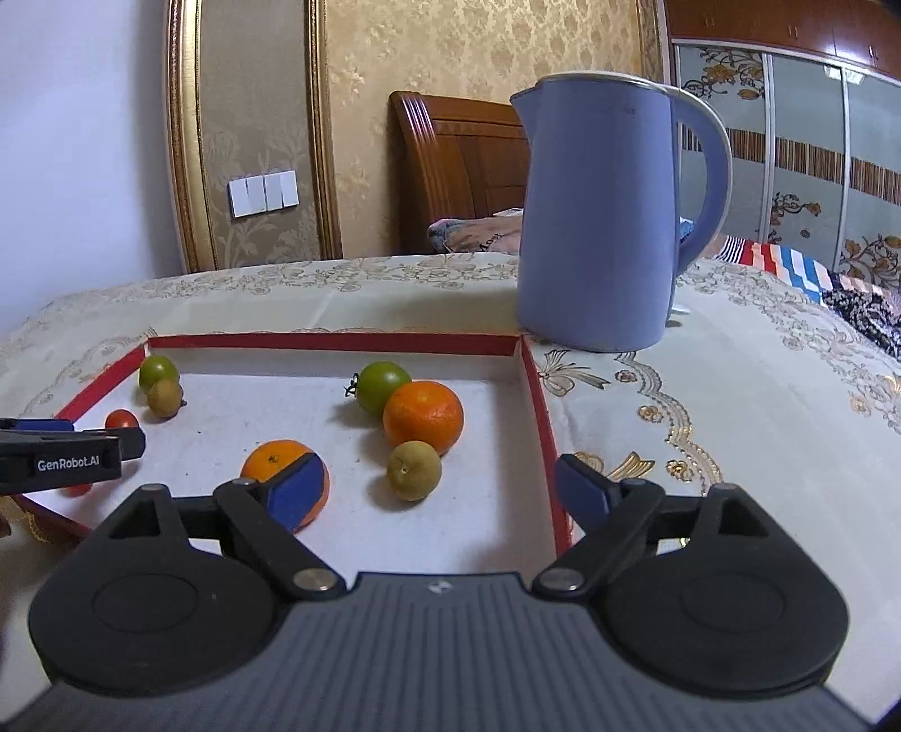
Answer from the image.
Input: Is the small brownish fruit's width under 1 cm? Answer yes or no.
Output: no
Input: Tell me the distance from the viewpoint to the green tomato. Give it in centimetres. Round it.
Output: Approximately 24 cm.
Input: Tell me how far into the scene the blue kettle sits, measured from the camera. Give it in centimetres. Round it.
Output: Its depth is about 30 cm.
